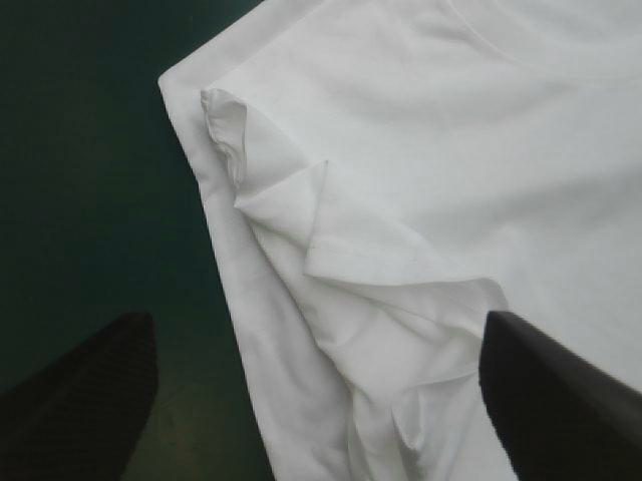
For the surface at (117,214) and the surface at (485,386), how much farther from the camera is the first?
6.5 inches.
Where along the depth axis is the surface at (476,194), counting from the camera?
10.3 inches.
Quick sanity check: the surface at (365,166) more than 20 inches out from the camera?
No.
Looking at this photo, what's the depth of the surface at (322,231)?
10.0 inches.
Estimate the camera's range to the surface at (423,34).
10.8 inches.
how far between the surface at (117,214) and the surface at (485,386)
8.9 inches.
Give me the range from the camera to the surface at (295,315).
10.1 inches.
